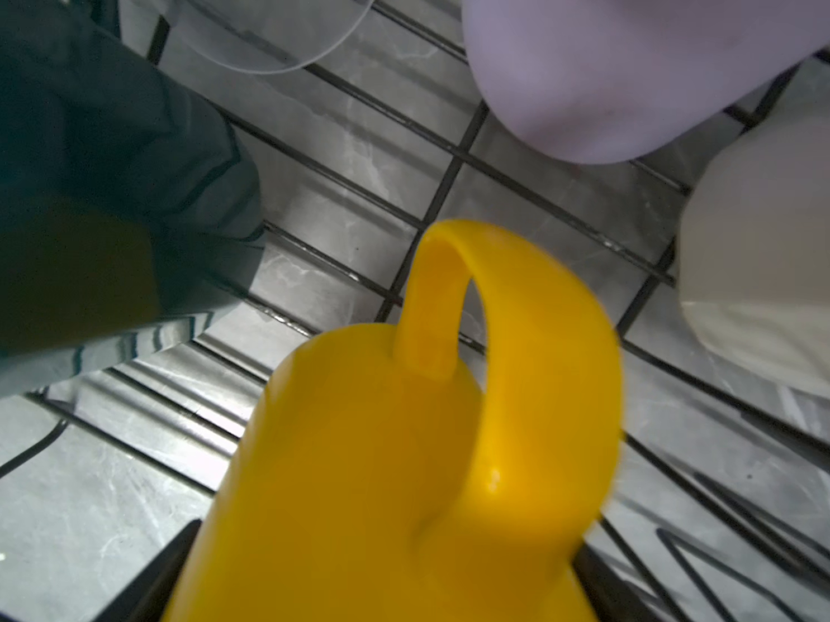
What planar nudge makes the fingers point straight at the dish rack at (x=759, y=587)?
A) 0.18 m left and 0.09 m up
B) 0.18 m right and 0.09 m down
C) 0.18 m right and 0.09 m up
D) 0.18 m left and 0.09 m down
B
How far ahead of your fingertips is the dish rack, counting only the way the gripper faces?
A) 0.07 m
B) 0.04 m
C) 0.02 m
B
